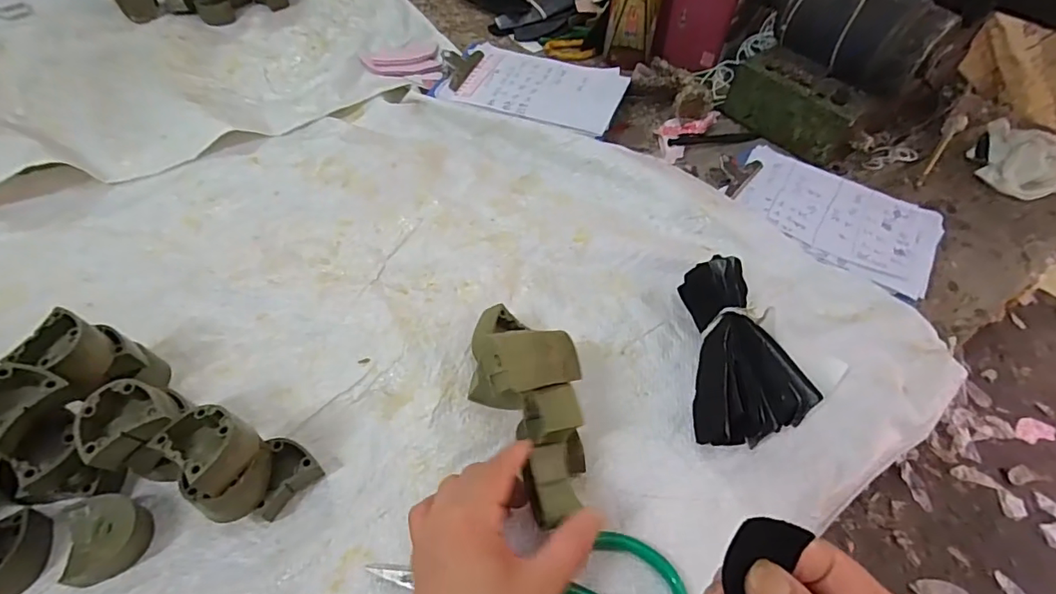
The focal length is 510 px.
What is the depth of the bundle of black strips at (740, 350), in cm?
41.1
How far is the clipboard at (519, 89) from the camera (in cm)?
64.4
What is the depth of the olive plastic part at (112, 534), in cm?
31.9
